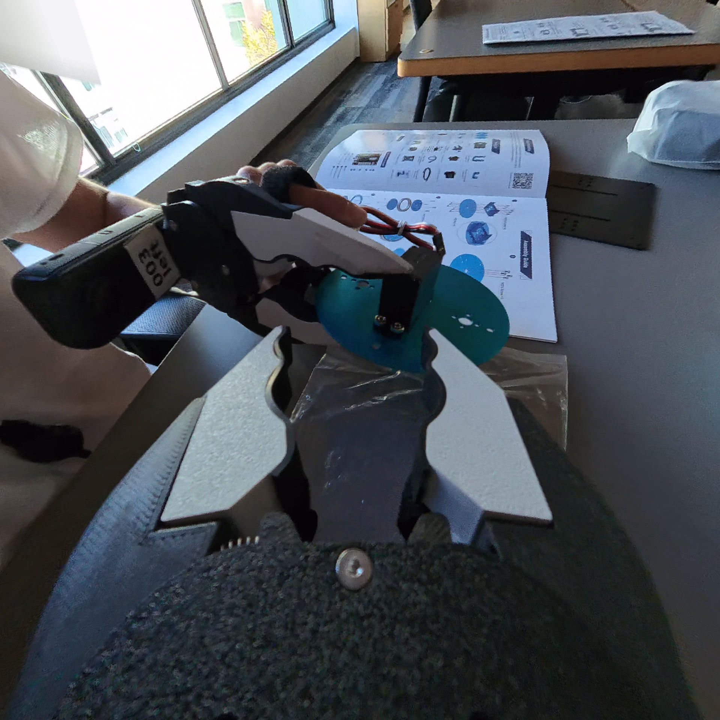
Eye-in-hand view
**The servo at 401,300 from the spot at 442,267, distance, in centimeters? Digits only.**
8.5

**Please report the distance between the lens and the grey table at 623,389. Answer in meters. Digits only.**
0.205

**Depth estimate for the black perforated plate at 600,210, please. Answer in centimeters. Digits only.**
32.2

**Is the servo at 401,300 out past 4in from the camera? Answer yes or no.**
yes

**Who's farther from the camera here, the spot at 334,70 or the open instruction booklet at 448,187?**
spot at 334,70

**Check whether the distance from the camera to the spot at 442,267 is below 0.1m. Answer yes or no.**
no

